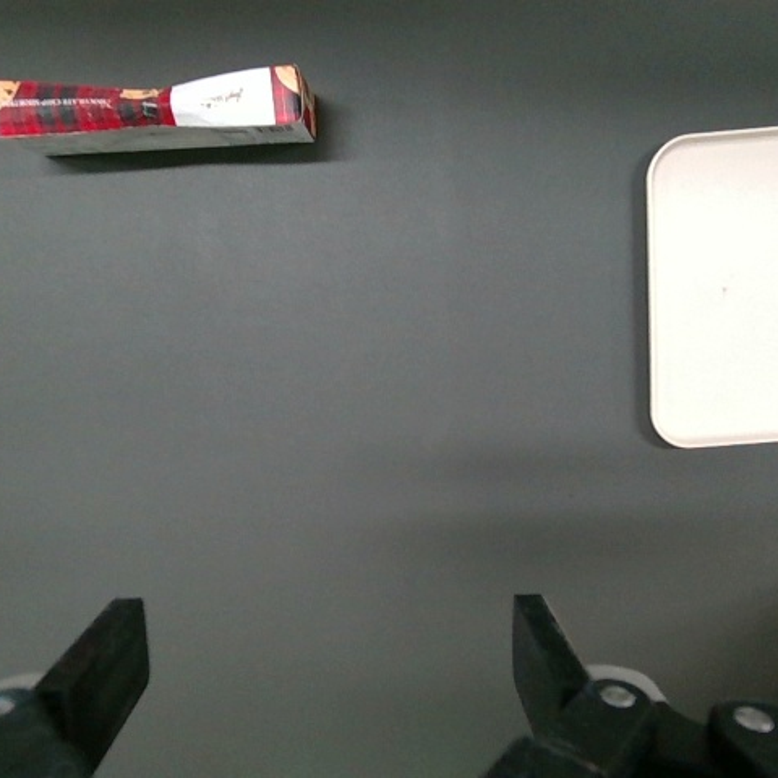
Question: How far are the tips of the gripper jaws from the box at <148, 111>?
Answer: approx. 412 mm

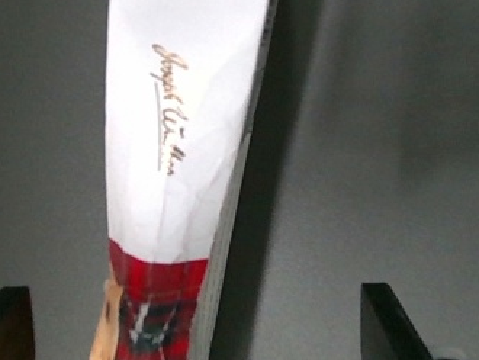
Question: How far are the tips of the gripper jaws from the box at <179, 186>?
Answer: approx. 44 mm

